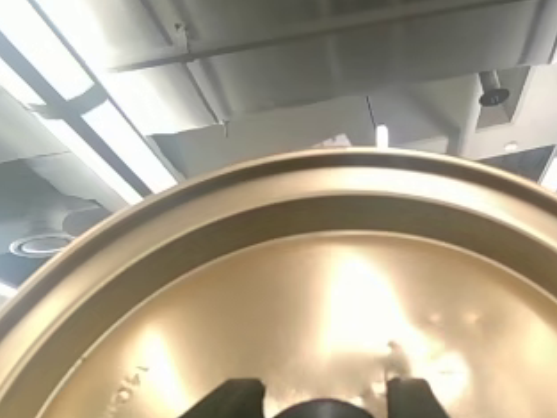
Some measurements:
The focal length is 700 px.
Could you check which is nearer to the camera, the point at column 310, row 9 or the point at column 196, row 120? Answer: The point at column 310, row 9
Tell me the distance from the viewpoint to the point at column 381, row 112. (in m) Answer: ~3.64 m
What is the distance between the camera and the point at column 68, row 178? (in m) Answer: ~3.29 m
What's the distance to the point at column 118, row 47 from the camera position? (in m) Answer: ~2.28 m
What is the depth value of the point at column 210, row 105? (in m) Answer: ~2.71 m
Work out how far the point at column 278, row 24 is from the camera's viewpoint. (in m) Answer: ~2.28 m
